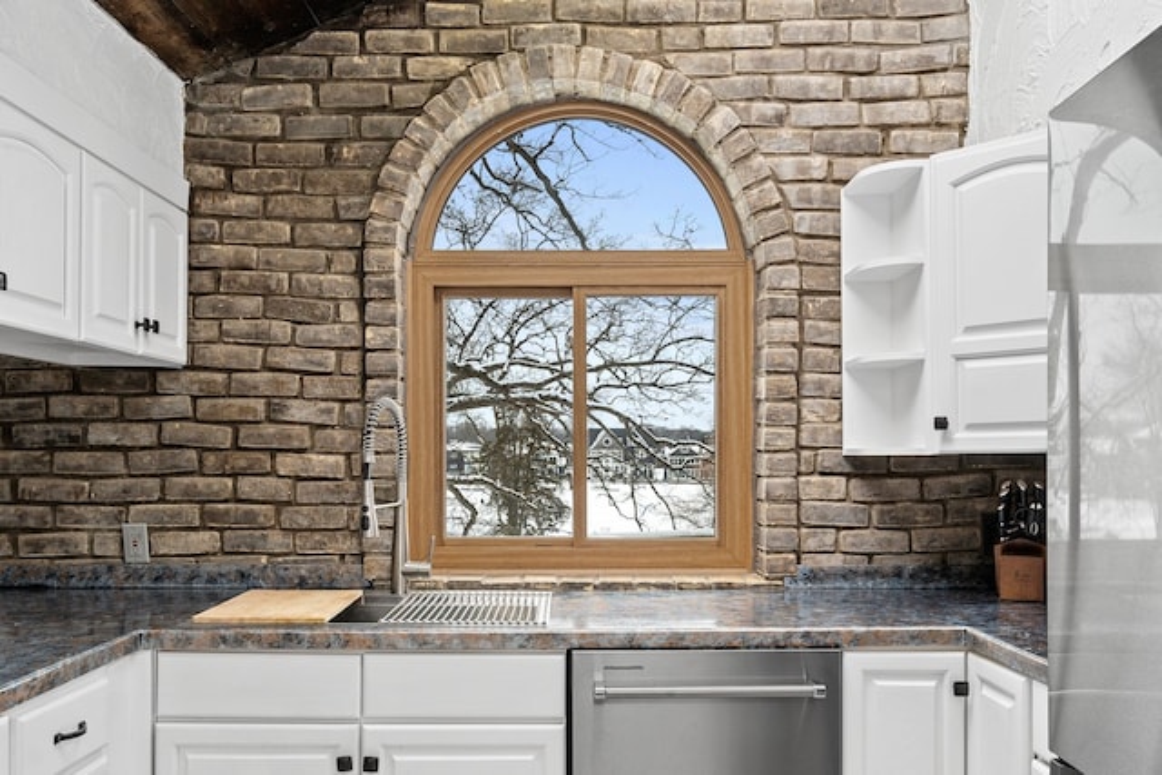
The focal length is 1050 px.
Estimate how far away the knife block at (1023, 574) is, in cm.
279.7
